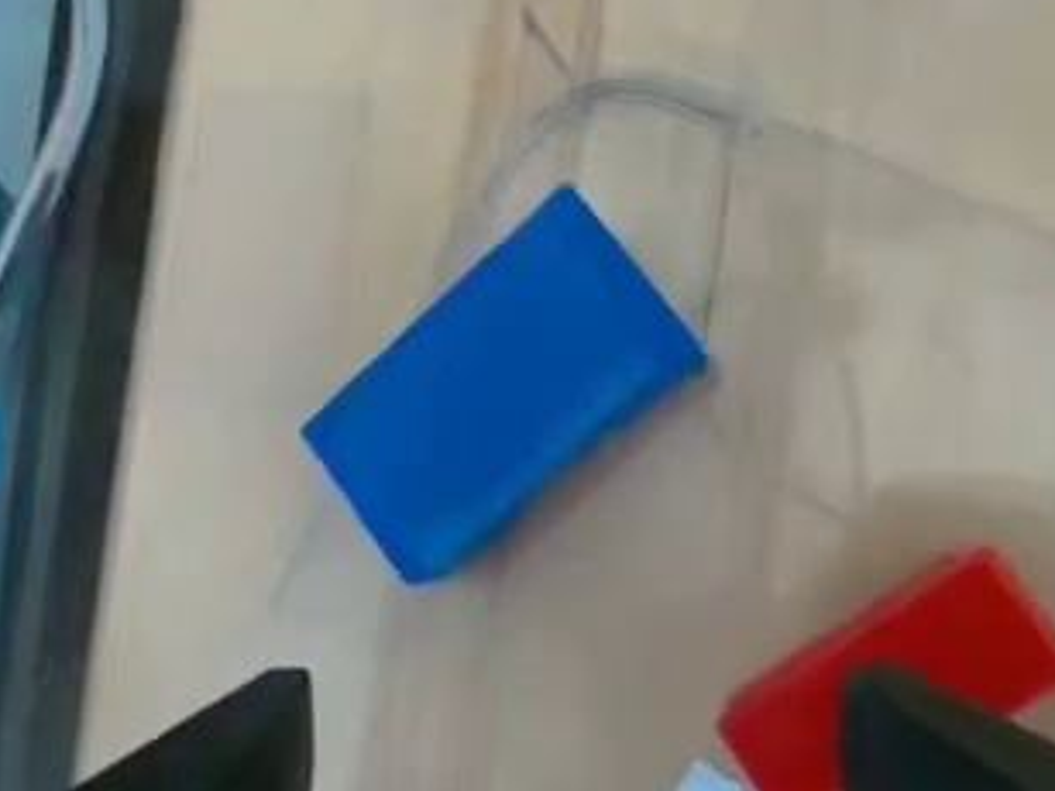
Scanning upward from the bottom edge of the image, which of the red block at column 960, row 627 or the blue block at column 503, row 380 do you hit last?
the blue block
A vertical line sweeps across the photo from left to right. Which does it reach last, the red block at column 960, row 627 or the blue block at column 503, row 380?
the red block
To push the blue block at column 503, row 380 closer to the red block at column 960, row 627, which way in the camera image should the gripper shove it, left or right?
right
